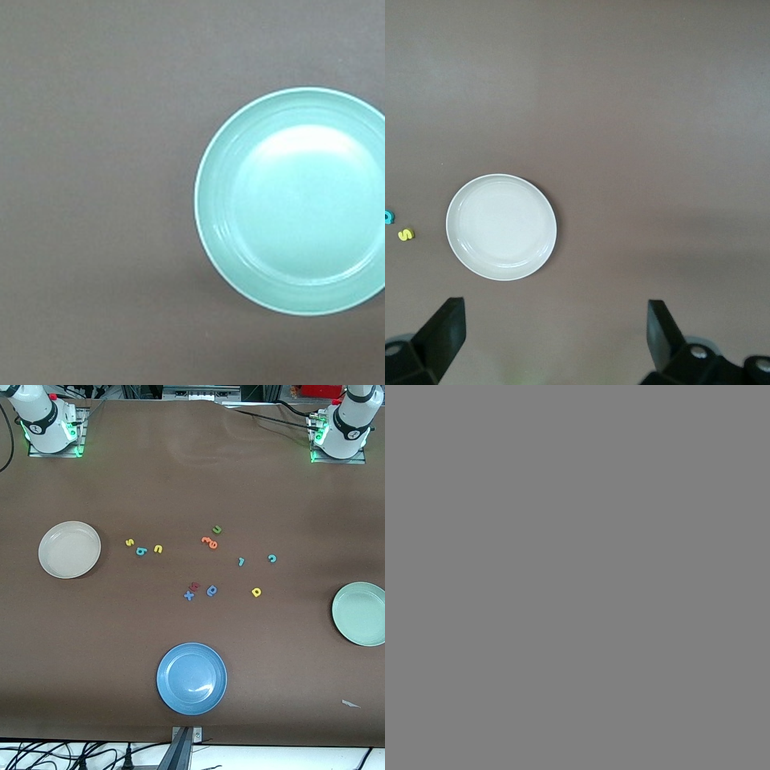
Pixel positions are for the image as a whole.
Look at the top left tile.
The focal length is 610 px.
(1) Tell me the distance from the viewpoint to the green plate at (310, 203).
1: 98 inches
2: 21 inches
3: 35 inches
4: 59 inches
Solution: 2: 21 inches
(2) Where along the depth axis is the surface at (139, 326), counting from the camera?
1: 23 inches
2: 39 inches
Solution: 1: 23 inches
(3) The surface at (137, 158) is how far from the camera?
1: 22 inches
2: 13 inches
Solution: 1: 22 inches
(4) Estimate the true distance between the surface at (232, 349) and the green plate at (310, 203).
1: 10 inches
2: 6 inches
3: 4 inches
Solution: 2: 6 inches
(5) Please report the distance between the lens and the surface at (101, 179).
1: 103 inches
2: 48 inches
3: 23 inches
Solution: 3: 23 inches
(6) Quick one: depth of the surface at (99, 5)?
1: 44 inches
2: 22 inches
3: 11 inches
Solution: 2: 22 inches
